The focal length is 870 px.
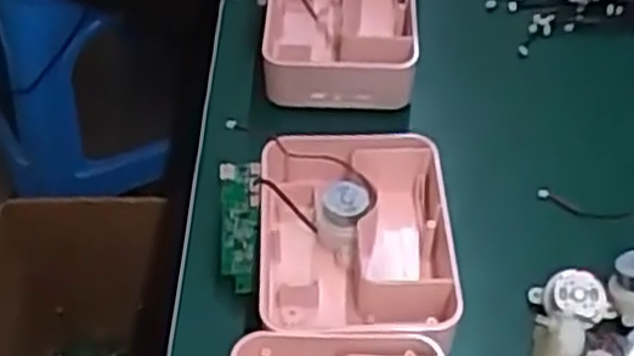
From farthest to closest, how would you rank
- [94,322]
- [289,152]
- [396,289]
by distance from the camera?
[94,322], [289,152], [396,289]

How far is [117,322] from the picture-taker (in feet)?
3.86

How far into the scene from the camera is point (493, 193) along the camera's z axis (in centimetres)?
62.0

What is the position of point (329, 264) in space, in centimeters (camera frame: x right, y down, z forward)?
(0.7, 4.8, 48.4)

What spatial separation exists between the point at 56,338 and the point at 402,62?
81.3 centimetres

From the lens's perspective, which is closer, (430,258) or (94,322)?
(430,258)

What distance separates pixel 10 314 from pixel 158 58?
1.283ft

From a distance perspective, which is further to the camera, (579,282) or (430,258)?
(430,258)

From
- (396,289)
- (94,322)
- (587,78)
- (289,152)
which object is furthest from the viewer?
(94,322)

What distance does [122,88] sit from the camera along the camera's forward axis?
3.857 feet

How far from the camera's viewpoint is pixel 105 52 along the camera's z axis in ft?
3.71

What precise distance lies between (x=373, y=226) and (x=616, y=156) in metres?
0.24

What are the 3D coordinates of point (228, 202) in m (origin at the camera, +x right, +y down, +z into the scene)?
(-0.048, 0.013, 0.476)

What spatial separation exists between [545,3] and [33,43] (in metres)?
0.75

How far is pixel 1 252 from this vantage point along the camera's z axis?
114.1 centimetres

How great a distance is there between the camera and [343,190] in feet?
1.55

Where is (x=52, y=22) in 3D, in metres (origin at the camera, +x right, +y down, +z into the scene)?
(-0.338, -0.200, 1.119)

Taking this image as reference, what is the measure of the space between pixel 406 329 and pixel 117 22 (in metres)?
0.78

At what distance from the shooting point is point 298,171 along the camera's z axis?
487 millimetres

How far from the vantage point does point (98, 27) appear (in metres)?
1.10

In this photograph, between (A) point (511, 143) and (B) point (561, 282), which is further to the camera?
(A) point (511, 143)

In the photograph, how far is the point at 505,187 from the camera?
24.43 inches

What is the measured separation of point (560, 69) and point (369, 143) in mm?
194
